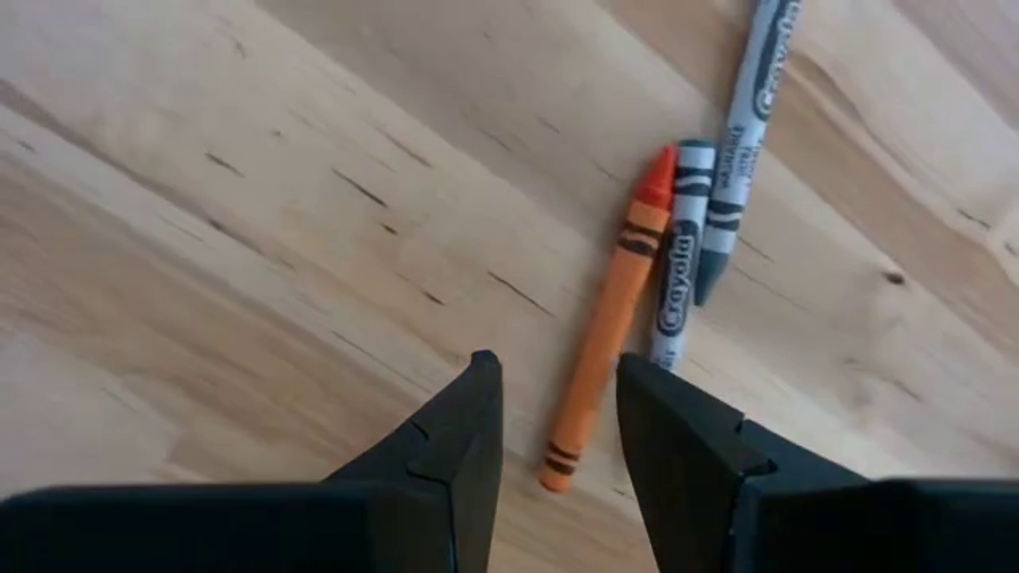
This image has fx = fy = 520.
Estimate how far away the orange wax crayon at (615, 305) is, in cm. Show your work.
True size ≈ 9.4 cm
Opposite edges: (549, 489), (673, 147)
Size in the image = √((673 - 549)² + (489 - 147)²) = 364 px
Distance = focal length · true size / size in the image = 520 · 9.4 / 364 = 13.4 cm
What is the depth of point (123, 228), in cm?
11.4
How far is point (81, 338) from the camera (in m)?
0.119
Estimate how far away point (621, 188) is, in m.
0.126
